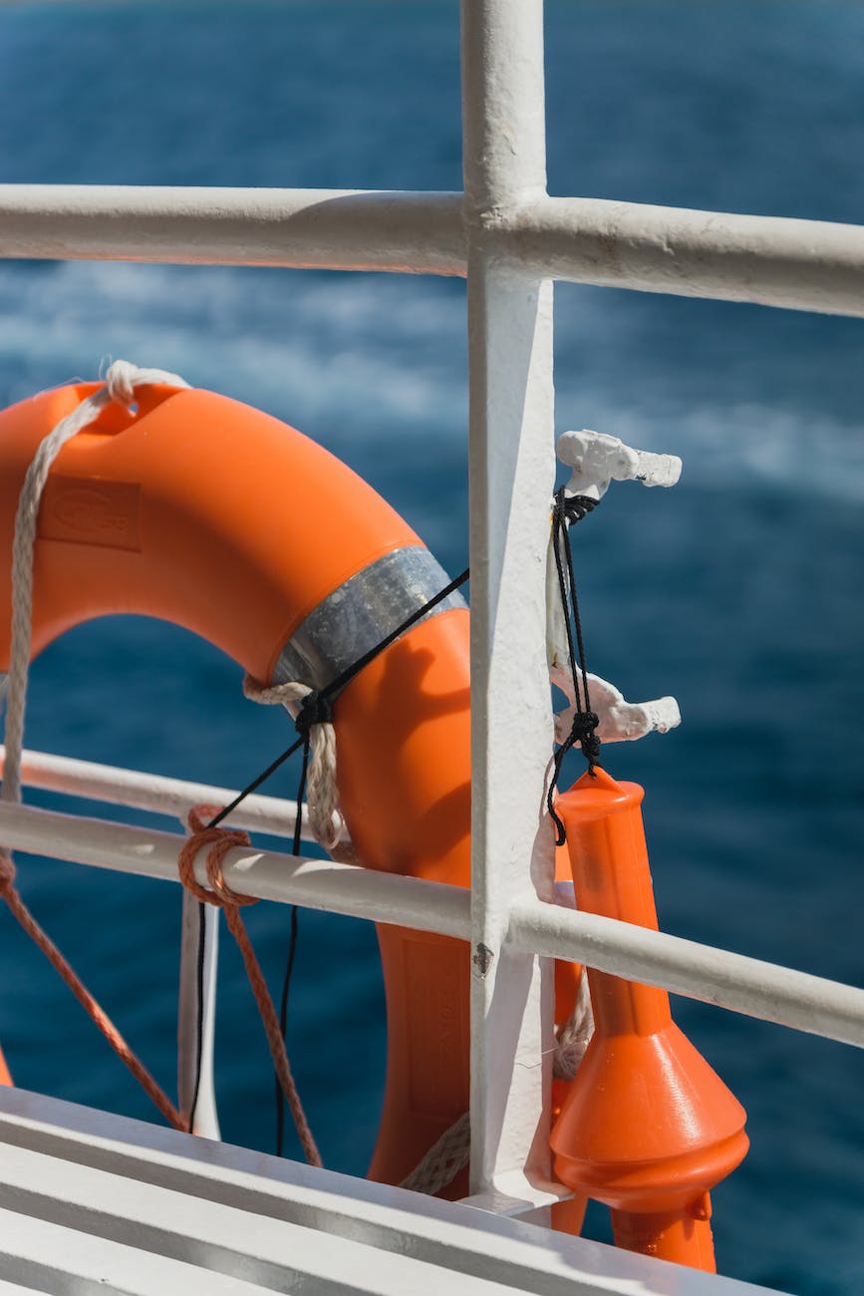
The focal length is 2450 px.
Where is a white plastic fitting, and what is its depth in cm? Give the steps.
Position in the image: (614, 711)
Endpoints: (552, 682), (679, 724)
Apparent size = √((679 − 552)² + (724 − 682)²) = 134 px
Physical size ≈ 9.5 cm
Distance = focal length × physical size / apparent size = 2450 × 9.5 / 134 = 173.7 cm
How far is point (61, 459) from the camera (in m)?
2.031
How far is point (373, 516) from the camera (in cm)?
192.5
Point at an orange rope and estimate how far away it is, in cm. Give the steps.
Position in the image: (245, 947)
Endpoints: (193, 808), (315, 1162)
Apparent size = √((315 − 193)² + (1162 − 808)²) = 374 px
Physical size ≈ 28.4 cm
Distance = focal length × physical size / apparent size = 2450 × 28.4 / 374 = 186.0 cm
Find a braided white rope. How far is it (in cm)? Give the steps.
Position in the image: (318, 766)
Endpoints: (280, 685), (348, 858)
Apparent size = √((348 − 280)² + (858 − 685)²) = 186 px
Physical size ≈ 14.4 cm
Distance = focal length × physical size / apparent size = 2450 × 14.4 / 186 = 189.7 cm
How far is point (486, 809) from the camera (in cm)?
163.9
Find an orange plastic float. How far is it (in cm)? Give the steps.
Position in the image: (638, 1061)
Endpoints: (595, 773), (669, 1258)
Apparent size = √((669 − 595)² + (1258 − 773)²) = 491 px
Physical size ≈ 34.5 cm
Distance = focal length × physical size / apparent size = 2450 × 34.5 / 491 = 172.1 cm
